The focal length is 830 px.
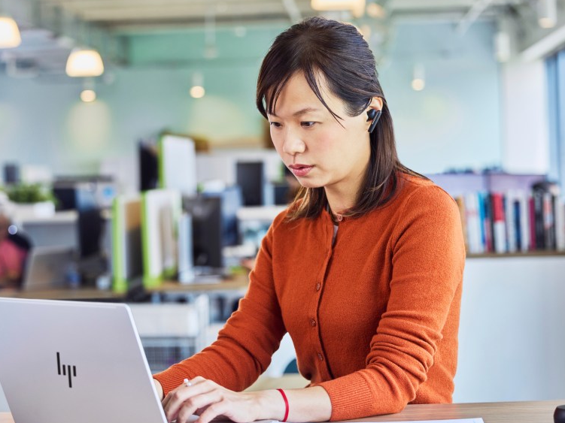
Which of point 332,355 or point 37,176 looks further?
point 37,176

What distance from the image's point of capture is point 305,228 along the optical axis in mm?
1724

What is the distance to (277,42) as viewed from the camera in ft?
4.95

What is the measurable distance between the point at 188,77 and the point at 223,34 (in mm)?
894

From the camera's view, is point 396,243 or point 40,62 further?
point 40,62

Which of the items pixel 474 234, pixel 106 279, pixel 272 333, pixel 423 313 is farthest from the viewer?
pixel 106 279

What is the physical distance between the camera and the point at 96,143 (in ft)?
44.7

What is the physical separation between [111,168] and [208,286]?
715cm

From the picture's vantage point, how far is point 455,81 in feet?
43.1

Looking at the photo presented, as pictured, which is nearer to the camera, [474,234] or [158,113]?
[474,234]

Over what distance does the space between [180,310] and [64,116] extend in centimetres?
1071

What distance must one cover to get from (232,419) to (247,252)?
4.19 metres

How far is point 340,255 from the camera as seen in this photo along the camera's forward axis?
1602mm

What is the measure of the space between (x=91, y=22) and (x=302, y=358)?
11.4 m

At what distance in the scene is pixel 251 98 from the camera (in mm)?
13116

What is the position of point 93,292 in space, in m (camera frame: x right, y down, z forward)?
(-0.90, 0.39, 3.92)

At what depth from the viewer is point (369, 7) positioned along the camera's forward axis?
9.60 metres

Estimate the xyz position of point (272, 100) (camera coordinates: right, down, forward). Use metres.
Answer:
(-0.02, -0.20, 1.49)

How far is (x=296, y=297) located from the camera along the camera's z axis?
1631mm

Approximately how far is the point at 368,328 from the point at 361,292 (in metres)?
0.07

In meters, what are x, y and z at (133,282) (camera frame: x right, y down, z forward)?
(-0.76, 0.36, 4.17)

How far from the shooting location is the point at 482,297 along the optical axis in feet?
10.7

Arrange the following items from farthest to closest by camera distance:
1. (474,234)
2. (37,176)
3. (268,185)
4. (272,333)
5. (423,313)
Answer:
(37,176), (268,185), (474,234), (272,333), (423,313)
